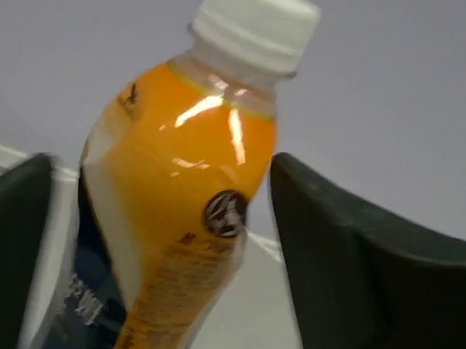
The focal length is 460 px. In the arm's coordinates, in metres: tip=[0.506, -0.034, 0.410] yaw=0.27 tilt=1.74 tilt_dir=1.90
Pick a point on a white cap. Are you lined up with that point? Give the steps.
White cap: pixel (254, 20)
Where the gripper would land if lowered vertically: (162, 162)
Error right in the image ≈ 0.008 m
Error up in the image ≈ 0.005 m
Image right, in the arm's axes = (cos(yaw), sin(yaw)) = (cos(0.27), sin(0.27)) = (0.964, 0.267)
Image up, in the arm's axes = (-sin(yaw), cos(yaw)) = (-0.267, 0.964)
Move = error right × image right + error up × image up = 0.008 × (0.964, 0.267) + 0.005 × (-0.267, 0.964) = (0.006, 0.007) m
New position = tip + move = (0.506, -0.034) + (0.006, 0.007) = (0.512, -0.027) m
Length of the move = √(0.006² + 0.007²) = 0.009 m
Lined up (within 0.02 m)? 0.009 < 0.02, so yes
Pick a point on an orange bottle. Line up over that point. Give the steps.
Orange bottle: pixel (178, 153)
Where the gripper would land if lowered vertically: (162, 162)
Error right in the image ≈ -0.003 m
Error up in the image ≈ -0.018 m
Image right, in the arm's axes = (cos(yaw), sin(yaw)) = (cos(0.27), sin(0.27)) = (0.964, 0.267)
Image up, in the arm's axes = (-sin(yaw), cos(yaw)) = (-0.267, 0.964)
Move = error right × image right + error up × image up = -0.003 × (0.964, 0.267) + (-0.018) × (-0.267, 0.964) = (0.002, -0.018) m
New position = tip + move = (0.506, -0.034) + (0.002, -0.018) = (0.508, -0.052) m
Length of the move = √(0.002² + (-0.018)²) = 0.018 m
Lined up before moving (within 0.02 m)? 0.018 < 0.02, so yes
